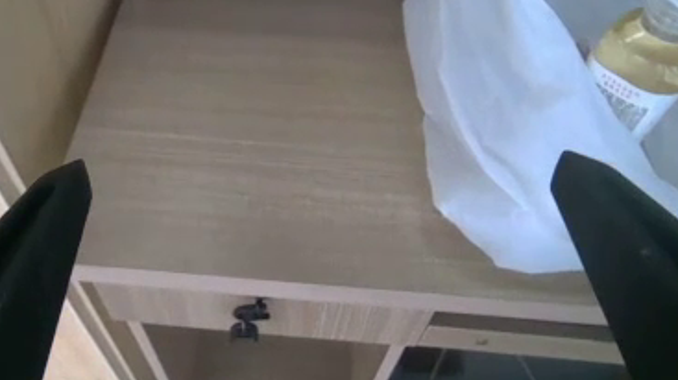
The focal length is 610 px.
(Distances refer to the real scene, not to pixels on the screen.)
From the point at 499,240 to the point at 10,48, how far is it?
0.380 metres

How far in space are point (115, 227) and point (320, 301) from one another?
162 millimetres

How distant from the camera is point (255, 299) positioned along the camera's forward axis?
0.474 m

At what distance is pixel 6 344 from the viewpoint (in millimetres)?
86

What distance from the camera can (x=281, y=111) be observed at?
0.530 meters

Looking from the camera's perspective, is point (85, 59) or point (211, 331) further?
point (211, 331)

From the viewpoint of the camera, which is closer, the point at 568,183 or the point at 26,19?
the point at 568,183

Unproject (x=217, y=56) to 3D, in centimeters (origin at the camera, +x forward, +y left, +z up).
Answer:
(56.1, 11.4, 12.3)

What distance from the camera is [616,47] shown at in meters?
0.420

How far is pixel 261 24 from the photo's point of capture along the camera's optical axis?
1.946 ft

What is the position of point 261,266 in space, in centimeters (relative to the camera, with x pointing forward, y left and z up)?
(44.0, 5.7, -5.6)

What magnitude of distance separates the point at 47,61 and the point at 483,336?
17.31 inches

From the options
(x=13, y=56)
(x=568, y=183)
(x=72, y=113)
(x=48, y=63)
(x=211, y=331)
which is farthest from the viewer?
(x=211, y=331)

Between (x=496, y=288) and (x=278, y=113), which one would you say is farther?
(x=278, y=113)

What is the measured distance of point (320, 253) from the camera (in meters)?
0.453

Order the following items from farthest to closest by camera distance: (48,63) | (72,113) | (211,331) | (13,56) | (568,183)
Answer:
(211,331) → (72,113) → (48,63) → (13,56) → (568,183)

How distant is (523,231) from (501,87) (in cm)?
10.0

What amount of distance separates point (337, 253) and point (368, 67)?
0.199 metres

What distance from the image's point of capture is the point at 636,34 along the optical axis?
0.412 metres

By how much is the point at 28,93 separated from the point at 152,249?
16.7cm

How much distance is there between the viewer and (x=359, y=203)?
1.585ft

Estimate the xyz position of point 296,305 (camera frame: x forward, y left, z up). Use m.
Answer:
(0.496, 0.036, -0.094)

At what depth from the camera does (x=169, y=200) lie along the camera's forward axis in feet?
1.524
